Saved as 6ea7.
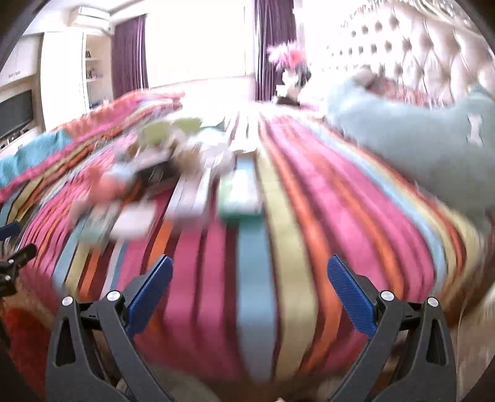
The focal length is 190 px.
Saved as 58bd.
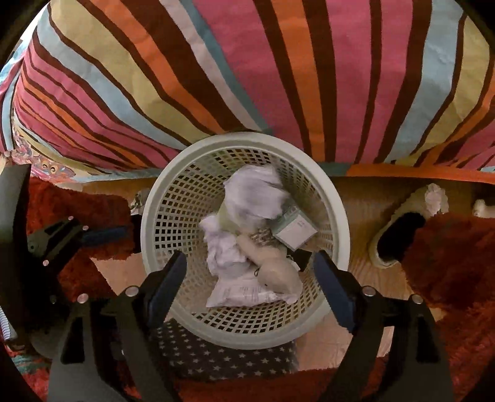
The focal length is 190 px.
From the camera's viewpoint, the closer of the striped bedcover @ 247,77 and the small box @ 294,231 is the striped bedcover.
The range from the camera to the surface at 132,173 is 0.354 m.
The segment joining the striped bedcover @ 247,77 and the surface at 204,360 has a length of 0.286 m.
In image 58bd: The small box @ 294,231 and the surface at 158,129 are 0.197 m apart.
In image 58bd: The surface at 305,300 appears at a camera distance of 0.191 m.
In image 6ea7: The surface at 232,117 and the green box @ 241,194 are 0.526 m apart.
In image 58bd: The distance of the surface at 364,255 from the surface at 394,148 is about 0.255 m.
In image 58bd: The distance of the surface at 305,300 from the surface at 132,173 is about 0.399 m.
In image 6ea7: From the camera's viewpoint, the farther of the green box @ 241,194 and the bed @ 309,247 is the green box.
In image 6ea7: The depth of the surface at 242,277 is 0.160 m.
